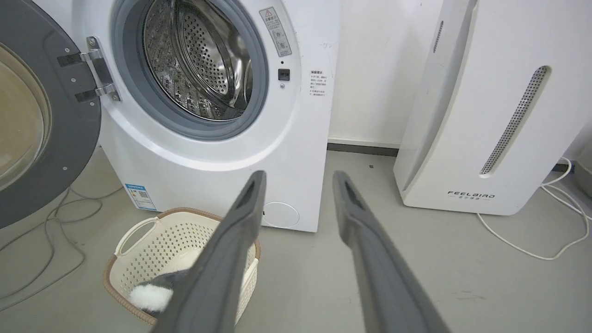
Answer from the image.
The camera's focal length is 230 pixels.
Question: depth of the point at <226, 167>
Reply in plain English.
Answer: The estimated depth of the point at <226, 167> from the camera is 58.9 centimetres.

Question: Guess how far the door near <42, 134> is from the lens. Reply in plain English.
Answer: The depth of the door near <42, 134> is 42.2 centimetres.

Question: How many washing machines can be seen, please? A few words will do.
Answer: One washing machine

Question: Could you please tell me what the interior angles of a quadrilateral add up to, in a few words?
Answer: 360 degrees

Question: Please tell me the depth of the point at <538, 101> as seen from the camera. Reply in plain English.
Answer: The point at <538, 101> appears at a camera distance of 50.2 centimetres.

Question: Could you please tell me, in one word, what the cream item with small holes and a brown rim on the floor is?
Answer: Basket

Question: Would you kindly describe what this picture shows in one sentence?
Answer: Two gripper fingers reach out over a grey floor, facing an open white front-loading washing machine, a cream basket with some fabric in it, and a tall white appliance on the right.

